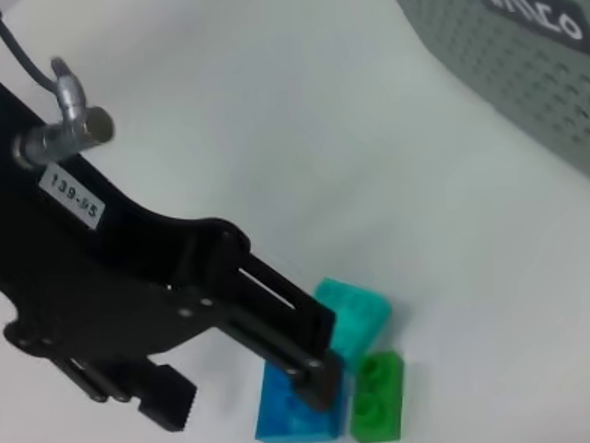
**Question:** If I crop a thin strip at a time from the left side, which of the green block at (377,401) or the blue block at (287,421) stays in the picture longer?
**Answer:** the green block

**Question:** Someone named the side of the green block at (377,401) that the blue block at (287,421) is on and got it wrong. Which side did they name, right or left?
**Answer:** right

